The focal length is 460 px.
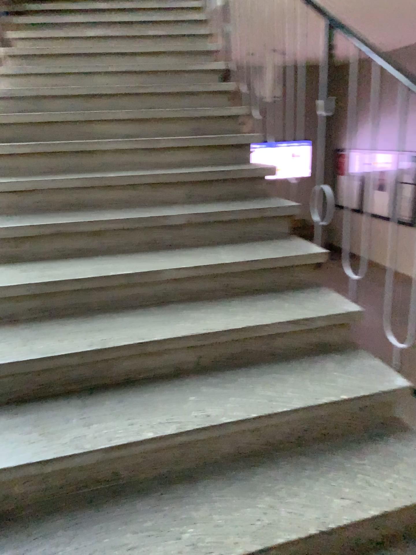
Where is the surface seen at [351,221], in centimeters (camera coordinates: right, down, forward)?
(57, -20, 182)

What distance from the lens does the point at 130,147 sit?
2.62 metres

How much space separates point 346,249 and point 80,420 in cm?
121

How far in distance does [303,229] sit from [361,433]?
40.2 inches

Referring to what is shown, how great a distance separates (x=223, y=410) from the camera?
1.41 meters

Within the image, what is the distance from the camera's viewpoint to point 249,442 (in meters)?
1.45

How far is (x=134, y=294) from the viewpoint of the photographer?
6.04 ft

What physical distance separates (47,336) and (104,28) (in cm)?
297

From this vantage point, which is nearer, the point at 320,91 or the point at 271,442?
the point at 271,442

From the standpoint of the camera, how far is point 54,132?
2.62 meters

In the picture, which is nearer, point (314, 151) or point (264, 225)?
point (314, 151)

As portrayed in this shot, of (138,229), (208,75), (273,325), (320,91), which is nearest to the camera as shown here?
(273,325)

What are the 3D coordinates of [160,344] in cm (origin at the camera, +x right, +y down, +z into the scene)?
(-16, 25, 159)

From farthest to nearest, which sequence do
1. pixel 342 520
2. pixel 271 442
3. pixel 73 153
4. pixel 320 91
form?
pixel 73 153 > pixel 320 91 > pixel 271 442 > pixel 342 520

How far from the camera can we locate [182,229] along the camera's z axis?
2.13 metres

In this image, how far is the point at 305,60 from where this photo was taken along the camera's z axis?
1952 millimetres

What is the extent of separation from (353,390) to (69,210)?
1514 mm

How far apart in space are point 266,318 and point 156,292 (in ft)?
1.53

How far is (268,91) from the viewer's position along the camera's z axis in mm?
2305

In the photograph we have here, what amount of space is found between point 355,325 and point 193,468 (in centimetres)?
88

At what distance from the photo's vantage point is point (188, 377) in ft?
5.35

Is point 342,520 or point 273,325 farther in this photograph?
point 273,325

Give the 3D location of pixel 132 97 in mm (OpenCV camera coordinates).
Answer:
(-489, -1135, 3004)
